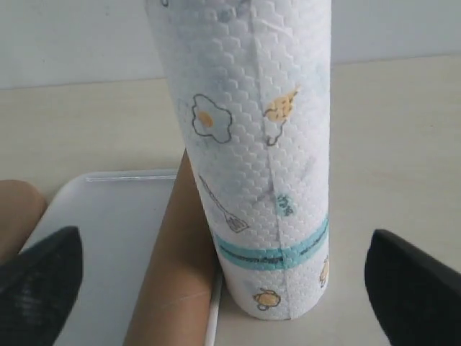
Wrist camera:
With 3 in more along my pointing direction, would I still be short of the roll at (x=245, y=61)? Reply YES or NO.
NO
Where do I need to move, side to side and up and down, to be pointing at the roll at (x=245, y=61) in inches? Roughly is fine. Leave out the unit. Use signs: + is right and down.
[0, -2]
